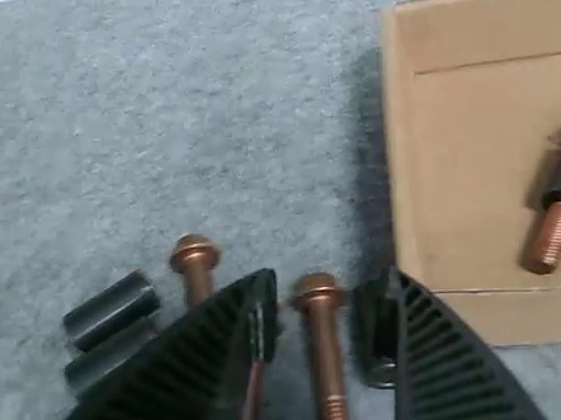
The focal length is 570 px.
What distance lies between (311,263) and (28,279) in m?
0.13

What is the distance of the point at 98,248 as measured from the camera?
270 millimetres

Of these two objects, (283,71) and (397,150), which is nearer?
(397,150)

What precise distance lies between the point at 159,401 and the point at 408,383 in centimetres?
3.9

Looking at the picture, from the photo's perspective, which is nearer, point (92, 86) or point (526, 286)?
point (526, 286)

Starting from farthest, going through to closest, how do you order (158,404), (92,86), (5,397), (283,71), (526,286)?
(92,86) → (283,71) → (5,397) → (526,286) → (158,404)

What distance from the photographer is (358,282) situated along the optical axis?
0.22 meters

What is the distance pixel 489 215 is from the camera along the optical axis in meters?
0.22

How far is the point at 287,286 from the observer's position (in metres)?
0.23

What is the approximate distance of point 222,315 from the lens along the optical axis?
0.11 metres

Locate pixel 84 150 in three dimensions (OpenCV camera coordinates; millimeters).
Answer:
(-106, -33, 319)

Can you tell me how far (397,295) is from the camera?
11.4cm

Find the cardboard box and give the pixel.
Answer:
(409, 38)

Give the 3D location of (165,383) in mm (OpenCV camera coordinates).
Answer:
(-18, 27, 93)

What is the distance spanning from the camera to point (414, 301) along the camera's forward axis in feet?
0.37

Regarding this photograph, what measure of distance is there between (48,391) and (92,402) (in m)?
0.16

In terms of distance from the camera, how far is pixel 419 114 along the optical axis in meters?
0.27

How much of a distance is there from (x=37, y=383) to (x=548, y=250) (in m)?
0.20
